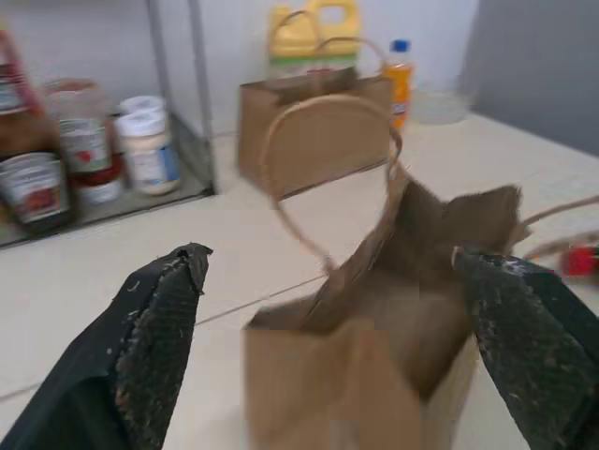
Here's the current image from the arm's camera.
### I'd like the distance from the camera to the surface at (589,326).
6.2 cm

### For this image, determine the depth of the surface at (168,196).
49.8 cm

### Is distance camera to the surface at (112,174) smaller than 60 cm? (Y/N)
Y

### Please determine how far apart the surface at (112,174) and the surface at (168,421) are.
46.0 cm

